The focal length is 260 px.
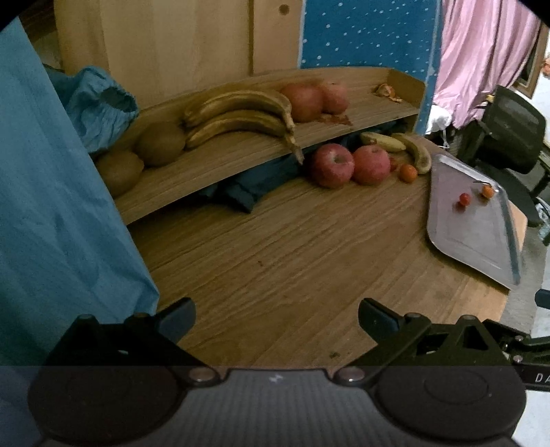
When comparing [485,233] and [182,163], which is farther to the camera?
[485,233]

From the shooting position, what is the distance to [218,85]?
1.004 feet

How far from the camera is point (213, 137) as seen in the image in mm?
329

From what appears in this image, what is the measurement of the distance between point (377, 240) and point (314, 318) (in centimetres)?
13.8

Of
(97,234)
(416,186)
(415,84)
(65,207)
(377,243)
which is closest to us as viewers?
(65,207)

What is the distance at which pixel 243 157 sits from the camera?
30.5 centimetres

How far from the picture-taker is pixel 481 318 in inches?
9.41

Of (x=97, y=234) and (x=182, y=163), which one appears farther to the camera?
(x=182, y=163)

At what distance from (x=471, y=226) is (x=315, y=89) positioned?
34.3 cm

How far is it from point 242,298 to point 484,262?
1.173 ft

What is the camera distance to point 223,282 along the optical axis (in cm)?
27.2

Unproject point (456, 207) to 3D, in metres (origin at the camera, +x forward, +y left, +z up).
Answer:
(0.367, -0.319, 0.057)

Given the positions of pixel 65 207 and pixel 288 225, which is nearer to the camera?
pixel 65 207

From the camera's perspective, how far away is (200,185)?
0.920 feet

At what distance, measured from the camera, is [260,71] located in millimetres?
340

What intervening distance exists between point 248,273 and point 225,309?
0.160 feet

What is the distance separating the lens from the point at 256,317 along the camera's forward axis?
248 mm

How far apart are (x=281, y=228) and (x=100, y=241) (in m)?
0.211

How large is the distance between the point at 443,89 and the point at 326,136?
90.00 inches

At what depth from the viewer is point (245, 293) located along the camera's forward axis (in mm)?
264

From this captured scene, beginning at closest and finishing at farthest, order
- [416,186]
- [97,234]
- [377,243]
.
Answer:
[97,234]
[377,243]
[416,186]

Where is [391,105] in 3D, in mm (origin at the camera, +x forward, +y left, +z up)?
(470, -257, 299)

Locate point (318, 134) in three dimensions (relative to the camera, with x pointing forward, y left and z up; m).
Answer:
(0.355, -0.064, 0.157)
